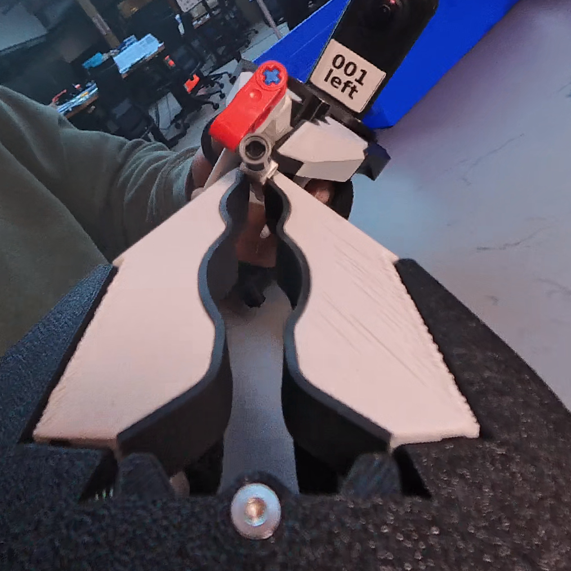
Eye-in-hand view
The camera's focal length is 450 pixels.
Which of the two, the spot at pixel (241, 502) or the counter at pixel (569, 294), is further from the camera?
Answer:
counter at pixel (569, 294)
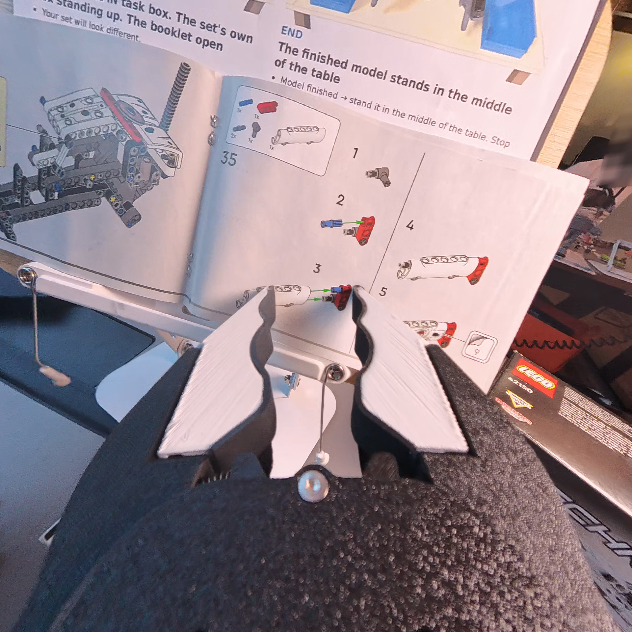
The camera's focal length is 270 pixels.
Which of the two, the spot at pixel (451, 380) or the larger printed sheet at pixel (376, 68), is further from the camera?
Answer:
larger printed sheet at pixel (376, 68)
